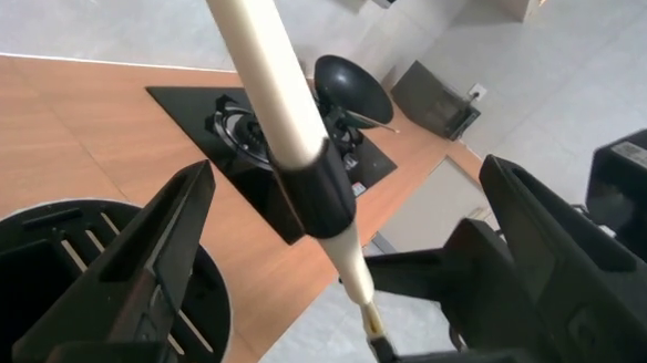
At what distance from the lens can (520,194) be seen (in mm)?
103

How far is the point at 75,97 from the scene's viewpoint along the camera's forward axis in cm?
50.8

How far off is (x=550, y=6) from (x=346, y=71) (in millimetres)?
1152

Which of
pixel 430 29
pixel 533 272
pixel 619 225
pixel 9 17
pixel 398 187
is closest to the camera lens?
pixel 533 272

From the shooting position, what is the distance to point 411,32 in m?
1.47

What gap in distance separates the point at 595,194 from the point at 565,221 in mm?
95

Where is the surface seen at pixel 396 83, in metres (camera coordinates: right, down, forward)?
(0.363, -0.492, 1.812)

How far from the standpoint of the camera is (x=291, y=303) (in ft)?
1.61

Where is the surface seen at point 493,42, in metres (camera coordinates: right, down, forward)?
(0.788, -0.645, 1.670)

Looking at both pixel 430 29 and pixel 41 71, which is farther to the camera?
pixel 430 29

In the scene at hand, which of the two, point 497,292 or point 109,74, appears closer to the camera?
point 497,292

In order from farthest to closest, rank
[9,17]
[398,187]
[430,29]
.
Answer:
[430,29], [398,187], [9,17]

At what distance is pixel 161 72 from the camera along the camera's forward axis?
26.67 inches

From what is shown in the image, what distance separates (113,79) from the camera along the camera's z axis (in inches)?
22.98

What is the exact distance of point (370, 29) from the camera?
3.918 feet

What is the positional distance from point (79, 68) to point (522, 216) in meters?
0.66

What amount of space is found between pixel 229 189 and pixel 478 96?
1.52 metres

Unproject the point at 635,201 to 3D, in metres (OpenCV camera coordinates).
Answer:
(0.130, 0.009, 0.149)

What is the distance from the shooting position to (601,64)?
151.3 centimetres

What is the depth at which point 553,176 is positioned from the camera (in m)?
1.65

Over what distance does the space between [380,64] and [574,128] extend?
921 millimetres

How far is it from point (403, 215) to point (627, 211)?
166.9 centimetres

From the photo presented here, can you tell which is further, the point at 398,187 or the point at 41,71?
the point at 398,187
